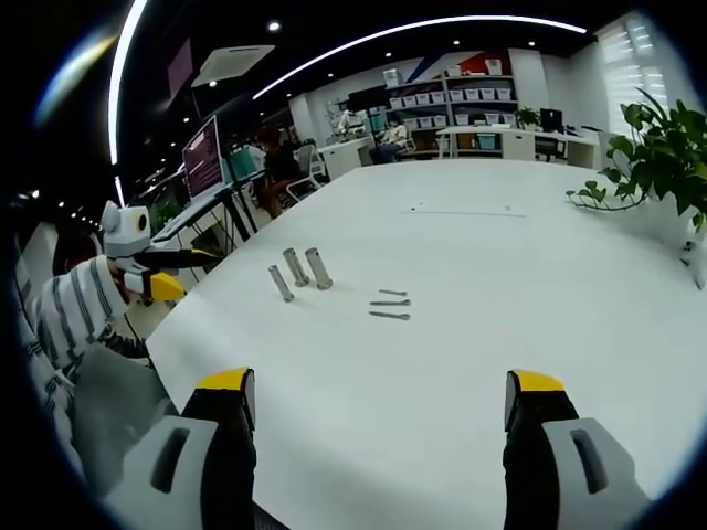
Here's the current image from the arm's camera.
<question>Quick sanity check: the surface at (296,387) more than 29 centimetres out from the camera?
A. Yes
B. No</question>
<answer>B</answer>
<question>which one closer to camera, the surface at (383,422) or the surface at (377,78)?
A. the surface at (383,422)
B. the surface at (377,78)</question>
<answer>A</answer>
<question>Of the surface at (371,300) and the surface at (387,237), which one is farther from the camera?
A. the surface at (387,237)
B. the surface at (371,300)</question>
<answer>A</answer>
<question>Which of the surface at (305,434) and the surface at (523,107) is at the front, depth-wise?
A. the surface at (523,107)
B. the surface at (305,434)</question>
<answer>B</answer>
<question>So how far is the surface at (296,387) from the surface at (523,107)?
A. 287.4 centimetres
B. 81.0 centimetres
C. 541.4 centimetres
D. 152.6 centimetres</question>
<answer>C</answer>
<question>Measure how far the surface at (387,237) and the surface at (383,422) are from each other.
A. 68.9 centimetres
B. 7.8 centimetres
C. 33.3 centimetres
D. 16.1 centimetres</question>
<answer>C</answer>
